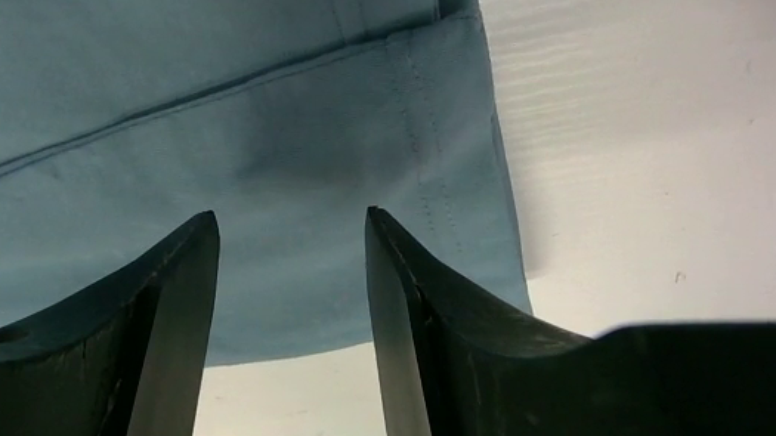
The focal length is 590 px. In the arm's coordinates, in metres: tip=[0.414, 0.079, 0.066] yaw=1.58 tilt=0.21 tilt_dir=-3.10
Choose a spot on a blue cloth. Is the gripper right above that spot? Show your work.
Blue cloth: at (133, 9)
Where the gripper would land: (294, 152)
Error right in the picture ≈ -0.039 m
Error up in the picture ≈ 0.045 m
Picture right, in the arm's axes = (cos(yaw), sin(yaw)) = (cos(1.58), sin(1.58)) = (-0.009, 1.000)
Picture up, in the arm's axes = (-sin(yaw), cos(yaw)) = (-1.000, -0.009)
Move = error right × picture right + error up × picture up = -0.039 × (-0.009, 1.000) + 0.045 × (-1.000, -0.009) = (-0.045, -0.039) m
Goal = tip + move = (0.414, 0.079) + (-0.045, -0.039) = (0.369, 0.040) m
Distance to move = √((-0.045)² + (-0.039)²) = 0.060 m
Lined up (within 0.02 m)? 0.060 ≥ 0.02, so no
